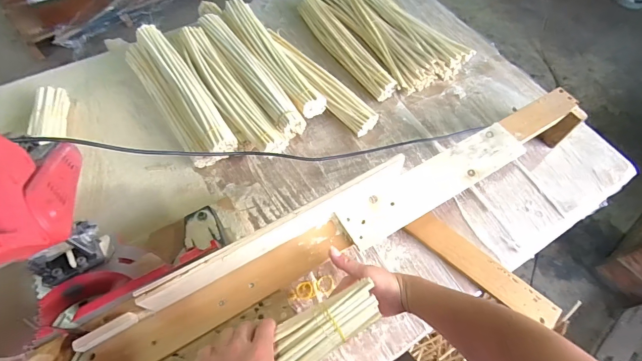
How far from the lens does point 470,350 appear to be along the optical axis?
40.5 cm

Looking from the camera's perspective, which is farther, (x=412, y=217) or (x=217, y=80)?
(x=217, y=80)

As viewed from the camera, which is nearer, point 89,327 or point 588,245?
point 89,327

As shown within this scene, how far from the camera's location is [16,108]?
87.7cm

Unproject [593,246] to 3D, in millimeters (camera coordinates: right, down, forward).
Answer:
(1236, 297, 1501)

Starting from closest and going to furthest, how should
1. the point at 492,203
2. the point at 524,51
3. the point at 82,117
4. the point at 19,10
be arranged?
the point at 492,203 < the point at 82,117 < the point at 19,10 < the point at 524,51

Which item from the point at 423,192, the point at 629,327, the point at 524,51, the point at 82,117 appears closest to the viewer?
the point at 423,192

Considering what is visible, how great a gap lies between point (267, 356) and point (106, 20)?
2158mm

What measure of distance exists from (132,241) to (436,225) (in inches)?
23.32

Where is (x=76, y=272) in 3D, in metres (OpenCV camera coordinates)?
(-0.368, 0.140, 0.546)

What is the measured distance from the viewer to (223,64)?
78.7 cm

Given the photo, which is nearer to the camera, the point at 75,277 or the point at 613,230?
the point at 75,277

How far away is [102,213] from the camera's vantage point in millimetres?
719

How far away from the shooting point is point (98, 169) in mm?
761

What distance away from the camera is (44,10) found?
5.794ft

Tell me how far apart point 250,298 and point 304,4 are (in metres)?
0.795

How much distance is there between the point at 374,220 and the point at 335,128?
12.61 inches

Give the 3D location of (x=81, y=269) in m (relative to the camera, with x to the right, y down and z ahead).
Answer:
(-0.355, 0.133, 0.538)

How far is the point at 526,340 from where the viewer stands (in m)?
0.359

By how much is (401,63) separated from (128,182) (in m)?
0.672

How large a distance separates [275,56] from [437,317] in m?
0.630

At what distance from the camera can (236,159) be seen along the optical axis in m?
0.777

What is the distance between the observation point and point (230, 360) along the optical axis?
14.36 inches
